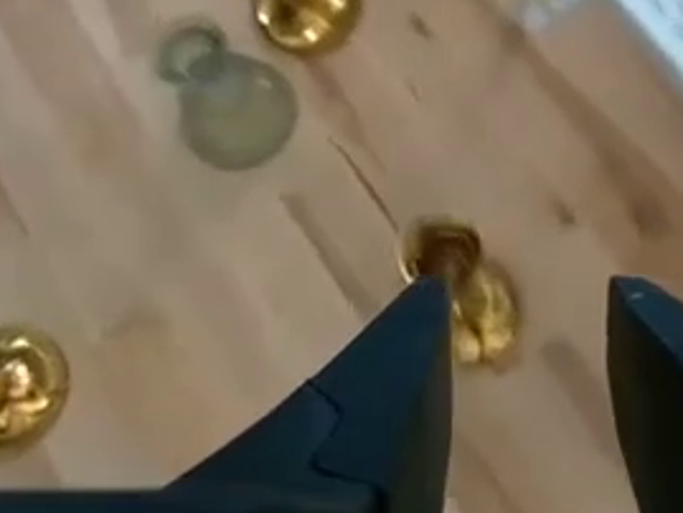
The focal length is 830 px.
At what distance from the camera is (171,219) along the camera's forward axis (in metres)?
0.49

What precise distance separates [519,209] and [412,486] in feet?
1.32

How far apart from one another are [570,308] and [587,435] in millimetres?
67

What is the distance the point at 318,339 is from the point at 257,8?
20.7 cm

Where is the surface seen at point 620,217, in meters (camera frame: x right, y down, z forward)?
(0.157, -0.022, 0.447)

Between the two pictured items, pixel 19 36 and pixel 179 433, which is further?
pixel 19 36

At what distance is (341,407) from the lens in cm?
7.2

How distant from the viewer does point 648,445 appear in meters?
0.09

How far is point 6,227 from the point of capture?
1.675 ft

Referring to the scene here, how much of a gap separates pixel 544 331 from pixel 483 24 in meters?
0.19

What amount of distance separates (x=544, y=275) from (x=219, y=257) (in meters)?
0.18

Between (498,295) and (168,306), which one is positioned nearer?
(498,295)

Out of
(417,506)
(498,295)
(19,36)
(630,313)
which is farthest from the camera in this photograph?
(19,36)

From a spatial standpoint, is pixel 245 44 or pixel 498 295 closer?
pixel 498 295

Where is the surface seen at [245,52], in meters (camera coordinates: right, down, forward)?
(-0.057, -0.125, 0.508)

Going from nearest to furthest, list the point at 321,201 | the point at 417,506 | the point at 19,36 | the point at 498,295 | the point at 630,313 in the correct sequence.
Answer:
the point at 417,506 → the point at 630,313 → the point at 498,295 → the point at 321,201 → the point at 19,36

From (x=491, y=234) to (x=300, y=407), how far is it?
15.62 inches

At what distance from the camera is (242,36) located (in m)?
0.51

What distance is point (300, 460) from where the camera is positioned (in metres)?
0.07

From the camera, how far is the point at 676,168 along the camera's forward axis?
0.45 meters

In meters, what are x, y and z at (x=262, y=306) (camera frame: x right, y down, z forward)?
(-0.041, 0.026, 0.474)

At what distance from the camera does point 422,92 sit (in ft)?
1.58

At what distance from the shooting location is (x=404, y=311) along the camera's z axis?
9.4 cm
